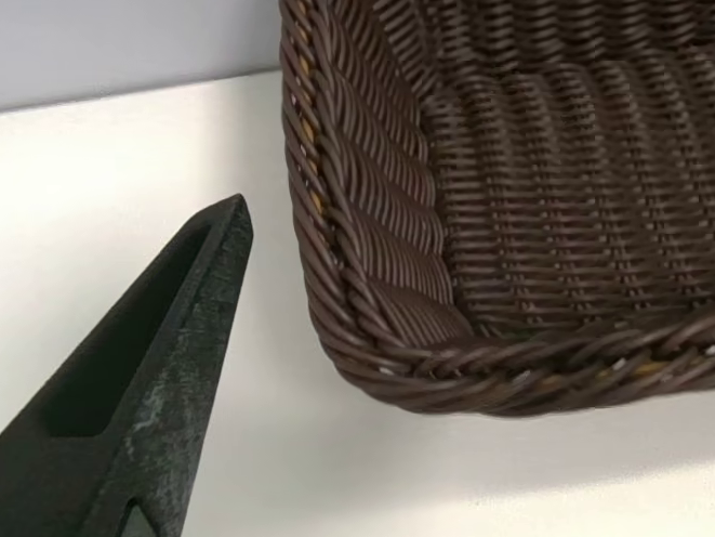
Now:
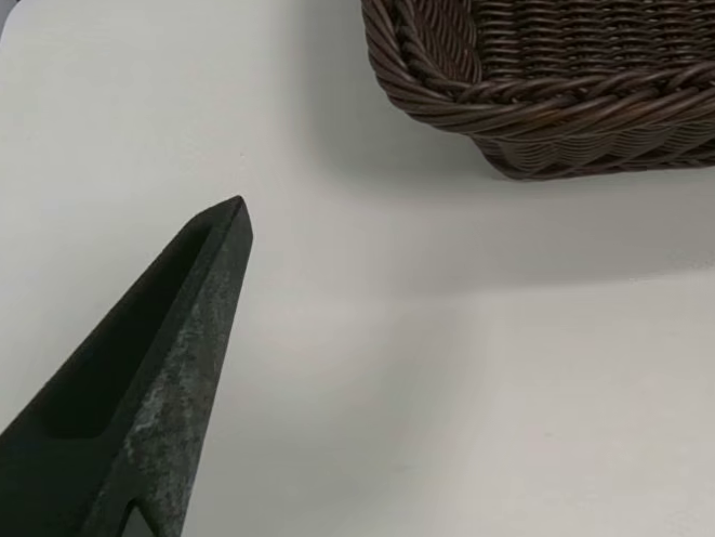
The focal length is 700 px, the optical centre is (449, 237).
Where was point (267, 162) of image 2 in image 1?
hidden
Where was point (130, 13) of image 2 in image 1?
[48, 159]
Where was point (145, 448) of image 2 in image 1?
on the gripper
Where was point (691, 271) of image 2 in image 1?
[687, 467]
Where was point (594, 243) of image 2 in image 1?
[578, 435]
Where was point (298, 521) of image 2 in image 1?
out of view
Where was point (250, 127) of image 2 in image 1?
hidden
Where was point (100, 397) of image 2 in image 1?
on the gripper
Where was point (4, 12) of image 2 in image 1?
out of view
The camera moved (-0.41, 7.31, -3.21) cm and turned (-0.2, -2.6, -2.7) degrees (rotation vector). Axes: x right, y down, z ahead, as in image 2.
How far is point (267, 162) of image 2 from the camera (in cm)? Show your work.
In image 1: hidden, so can't triangulate
Depth ≈ 32.4 cm
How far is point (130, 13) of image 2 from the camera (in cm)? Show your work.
In image 1: (48, 159)
Lens distortion: small
Corrected for the turn = (48, 159) rotated by (0.2, 2.6, 2.7) degrees = (93, 141)
Disparity in y = 141 - 13 = 128 px
Pixels from centre = 141 - 237 = -96 px
Depth = (focal length × move down - pixels from centre × move ahead) / disparity = (700 × 7.31 - (-96) × (-3.21)) / 128 = (5117 - 308.16) / 128 = 4808.84 / 128 = 37.6 cm
